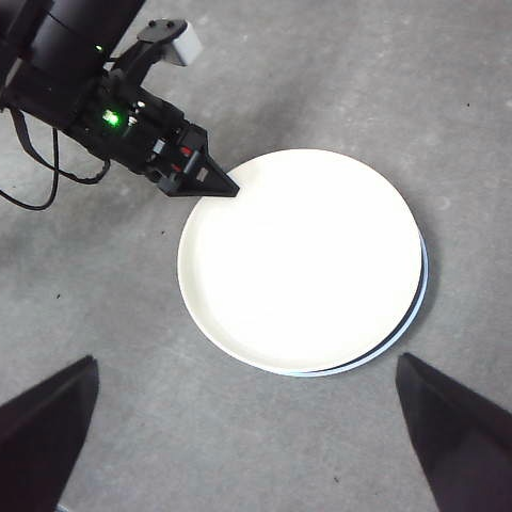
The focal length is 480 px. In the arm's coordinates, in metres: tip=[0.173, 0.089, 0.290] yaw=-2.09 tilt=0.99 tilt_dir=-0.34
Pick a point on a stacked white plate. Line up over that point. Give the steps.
Stacked white plate: at (298, 261)
Going straight down, the gripper lands at: (347, 506)
Offset right in the image ≈ -0.020 m
Offset up in the image ≈ 0.195 m
Image right, in the arm's axes = (cos(yaw), sin(yaw)) = (cos(-2.09), sin(-2.09)) = (-0.496, -0.868)
Image up, in the arm's axes = (-sin(yaw), cos(yaw)) = (0.868, -0.496)
Move = offset right * image right + offset up * image up = -0.020 * (-0.496, -0.868) + 0.195 * (0.868, -0.496) = (0.179, -0.079) m
Target = tip + move = (0.173, 0.089) + (0.179, -0.079) = (0.352, 0.010) m
Distance to move = sqrt(0.179^2 + (-0.079)^2) = 0.196 m
Already lined up (within 0.02 m)? 0.196 >= 0.02, so no
